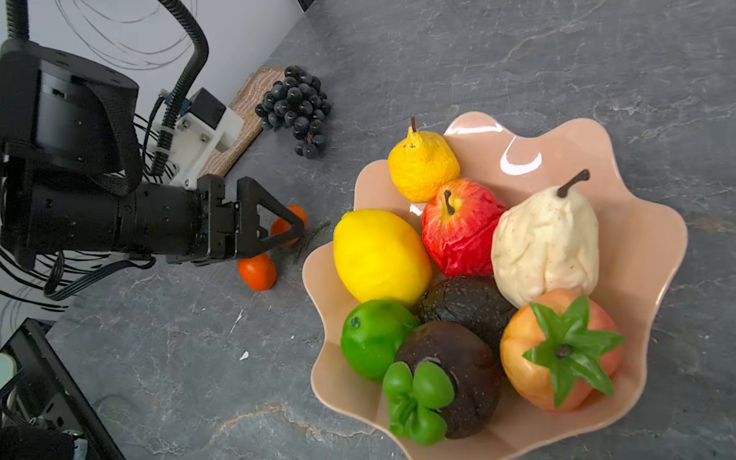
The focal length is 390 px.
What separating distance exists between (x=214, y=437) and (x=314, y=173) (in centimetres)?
29.3

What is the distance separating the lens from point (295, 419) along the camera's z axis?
321 millimetres

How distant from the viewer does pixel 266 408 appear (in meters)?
0.340

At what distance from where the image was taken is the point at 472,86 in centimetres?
44.8

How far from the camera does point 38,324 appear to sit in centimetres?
61.1

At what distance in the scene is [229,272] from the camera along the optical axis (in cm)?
46.7

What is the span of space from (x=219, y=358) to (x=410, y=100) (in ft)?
1.157

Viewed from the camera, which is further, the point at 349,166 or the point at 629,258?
the point at 349,166

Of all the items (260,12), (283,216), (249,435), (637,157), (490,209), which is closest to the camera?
(490,209)

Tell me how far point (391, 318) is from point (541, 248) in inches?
3.86

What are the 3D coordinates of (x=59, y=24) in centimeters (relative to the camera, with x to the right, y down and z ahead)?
(-42.2, -26.3, 59.4)

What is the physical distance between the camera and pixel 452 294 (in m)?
0.246

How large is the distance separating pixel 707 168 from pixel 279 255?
39.9 cm

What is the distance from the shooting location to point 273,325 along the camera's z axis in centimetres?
38.9

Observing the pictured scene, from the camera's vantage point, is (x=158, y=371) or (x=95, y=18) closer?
(x=158, y=371)

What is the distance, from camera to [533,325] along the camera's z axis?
0.181m

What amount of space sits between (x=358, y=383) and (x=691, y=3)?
1.498ft

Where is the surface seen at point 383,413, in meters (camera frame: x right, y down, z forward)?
(0.010, 0.112, 0.241)

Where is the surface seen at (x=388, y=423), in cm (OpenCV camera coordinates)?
(1.3, 11.5, 23.6)

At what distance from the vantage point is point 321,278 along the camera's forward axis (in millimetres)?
308

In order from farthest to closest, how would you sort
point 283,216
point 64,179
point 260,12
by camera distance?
point 260,12 → point 283,216 → point 64,179

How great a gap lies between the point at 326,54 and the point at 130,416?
1.780 ft

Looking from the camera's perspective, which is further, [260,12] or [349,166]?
[260,12]
